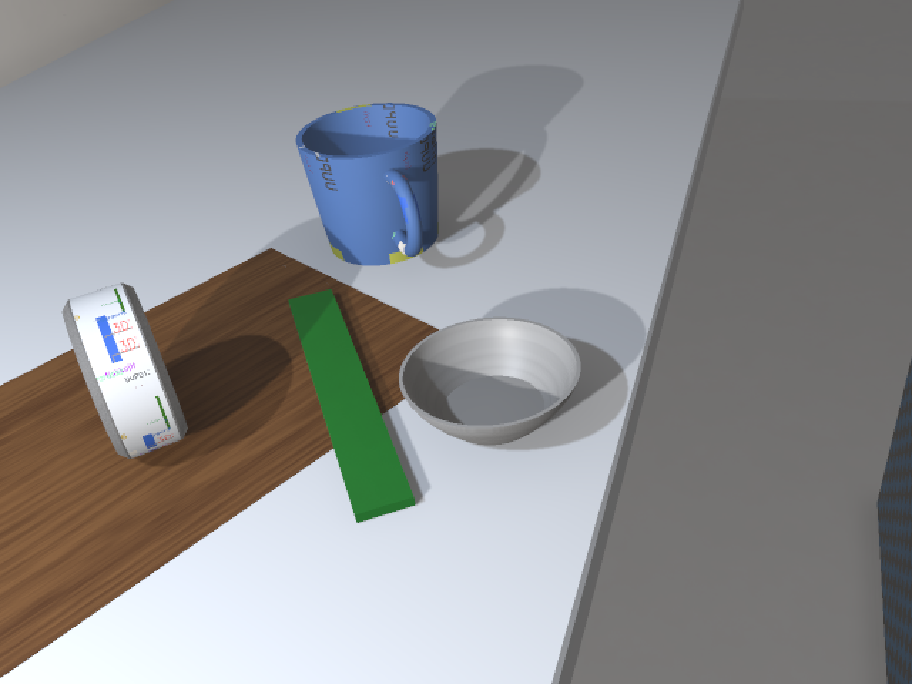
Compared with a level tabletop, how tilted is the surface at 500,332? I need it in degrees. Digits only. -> 62
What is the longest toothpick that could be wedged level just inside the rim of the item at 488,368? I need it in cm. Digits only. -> 9
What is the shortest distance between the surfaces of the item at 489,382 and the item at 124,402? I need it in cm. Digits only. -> 11
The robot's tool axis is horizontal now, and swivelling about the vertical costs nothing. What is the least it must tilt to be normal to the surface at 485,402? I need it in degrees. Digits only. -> 90
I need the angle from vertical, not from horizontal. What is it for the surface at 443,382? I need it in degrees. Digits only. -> 40
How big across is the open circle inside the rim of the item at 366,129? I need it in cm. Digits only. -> 8
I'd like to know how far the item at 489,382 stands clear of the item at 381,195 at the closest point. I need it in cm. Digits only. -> 8
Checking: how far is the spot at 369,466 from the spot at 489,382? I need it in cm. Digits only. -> 9
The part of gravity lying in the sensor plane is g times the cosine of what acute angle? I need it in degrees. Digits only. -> 35
